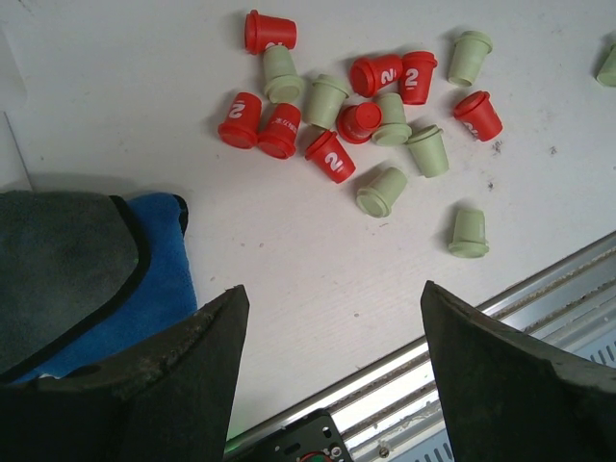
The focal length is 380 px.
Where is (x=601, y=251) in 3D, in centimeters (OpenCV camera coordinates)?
(32.2, 2.1, 41.1)

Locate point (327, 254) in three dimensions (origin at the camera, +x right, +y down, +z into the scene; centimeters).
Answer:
(1.8, 2.1, 36.6)

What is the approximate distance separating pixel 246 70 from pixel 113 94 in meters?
0.12

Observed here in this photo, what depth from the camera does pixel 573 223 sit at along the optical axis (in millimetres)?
407

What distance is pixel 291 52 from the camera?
0.36 m

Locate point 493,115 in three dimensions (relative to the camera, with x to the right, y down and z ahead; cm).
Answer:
(17.9, -11.3, 36.3)

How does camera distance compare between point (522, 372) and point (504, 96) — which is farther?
point (504, 96)

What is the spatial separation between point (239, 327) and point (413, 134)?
0.31m

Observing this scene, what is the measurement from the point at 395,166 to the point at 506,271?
0.16 m

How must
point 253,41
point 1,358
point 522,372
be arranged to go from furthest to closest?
1. point 253,41
2. point 1,358
3. point 522,372

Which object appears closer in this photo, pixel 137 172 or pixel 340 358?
pixel 137 172

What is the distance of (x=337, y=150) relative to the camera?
338 millimetres

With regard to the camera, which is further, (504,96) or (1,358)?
(504,96)

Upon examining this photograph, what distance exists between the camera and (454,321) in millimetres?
110

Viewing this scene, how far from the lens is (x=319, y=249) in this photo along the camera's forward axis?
0.36 m

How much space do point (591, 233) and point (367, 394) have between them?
0.30 meters

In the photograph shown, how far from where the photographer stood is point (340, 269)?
0.37 m

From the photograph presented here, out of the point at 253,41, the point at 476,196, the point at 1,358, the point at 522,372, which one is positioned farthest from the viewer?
the point at 476,196

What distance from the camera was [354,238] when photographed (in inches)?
14.57

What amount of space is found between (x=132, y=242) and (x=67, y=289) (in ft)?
0.20

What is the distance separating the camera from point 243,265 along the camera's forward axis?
1.161 feet

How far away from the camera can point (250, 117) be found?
1.080ft

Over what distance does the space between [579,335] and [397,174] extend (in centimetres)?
27.3
